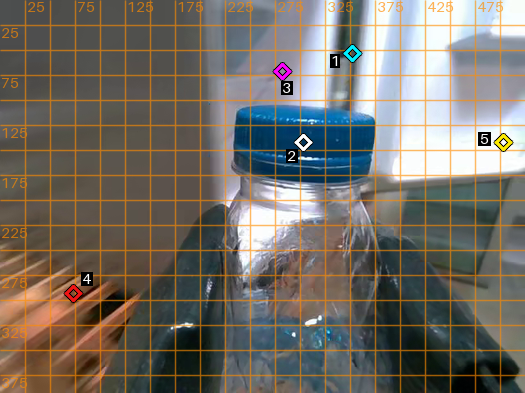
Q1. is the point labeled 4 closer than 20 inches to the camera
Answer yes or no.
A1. yes

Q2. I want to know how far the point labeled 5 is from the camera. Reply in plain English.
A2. Looks like 25.8 inches.

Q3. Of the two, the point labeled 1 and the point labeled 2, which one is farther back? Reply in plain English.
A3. I think the point labeled 1.

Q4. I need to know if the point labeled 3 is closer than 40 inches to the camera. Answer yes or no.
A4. yes

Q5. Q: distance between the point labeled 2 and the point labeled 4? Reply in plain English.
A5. Estimated: 15.4 inches.

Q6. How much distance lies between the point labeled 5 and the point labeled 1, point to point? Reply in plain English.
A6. My estimate is 14.6 inches.

